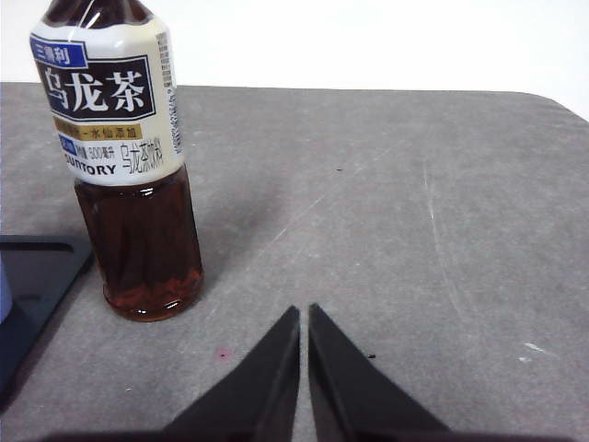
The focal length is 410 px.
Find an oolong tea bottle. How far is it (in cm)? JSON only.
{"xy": [130, 176], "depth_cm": 21.0}
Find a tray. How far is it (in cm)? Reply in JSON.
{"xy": [37, 277], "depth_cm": 29.1}
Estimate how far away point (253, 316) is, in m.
0.274
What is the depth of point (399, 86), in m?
0.682
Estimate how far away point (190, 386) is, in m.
0.230
